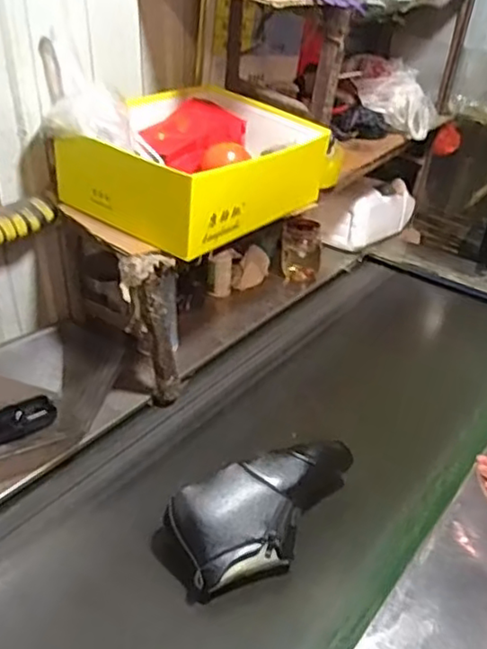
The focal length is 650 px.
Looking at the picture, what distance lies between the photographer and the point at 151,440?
1068mm

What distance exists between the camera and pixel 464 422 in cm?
111.9

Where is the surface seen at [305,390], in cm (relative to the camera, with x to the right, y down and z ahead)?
(11.7, 12.4, 119.7)

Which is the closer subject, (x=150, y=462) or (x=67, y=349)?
(x=150, y=462)

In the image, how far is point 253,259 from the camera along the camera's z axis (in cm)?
156.0

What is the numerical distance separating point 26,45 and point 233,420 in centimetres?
65.5

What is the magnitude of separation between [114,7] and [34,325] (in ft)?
1.883

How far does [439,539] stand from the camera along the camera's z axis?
842 millimetres

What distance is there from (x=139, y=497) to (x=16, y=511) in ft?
0.573

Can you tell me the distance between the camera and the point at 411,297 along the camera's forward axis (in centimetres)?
157.6

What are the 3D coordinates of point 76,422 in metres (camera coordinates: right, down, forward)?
(-0.261, 0.154, 1.030)

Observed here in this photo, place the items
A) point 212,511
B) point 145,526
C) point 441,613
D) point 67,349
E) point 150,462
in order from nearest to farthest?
1. point 441,613
2. point 212,511
3. point 145,526
4. point 150,462
5. point 67,349

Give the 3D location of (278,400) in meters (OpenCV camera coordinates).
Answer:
(0.066, 0.140, 1.177)

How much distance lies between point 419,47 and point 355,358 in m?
0.830

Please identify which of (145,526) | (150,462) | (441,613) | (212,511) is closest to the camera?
(441,613)

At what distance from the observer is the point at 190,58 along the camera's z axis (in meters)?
1.225

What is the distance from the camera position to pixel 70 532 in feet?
3.011

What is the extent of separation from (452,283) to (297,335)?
506 mm

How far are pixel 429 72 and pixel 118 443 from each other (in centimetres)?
120.0

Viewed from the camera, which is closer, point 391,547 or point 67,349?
point 391,547

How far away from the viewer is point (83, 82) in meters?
1.054

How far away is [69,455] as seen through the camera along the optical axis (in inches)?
40.78

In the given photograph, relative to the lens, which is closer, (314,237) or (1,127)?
(1,127)
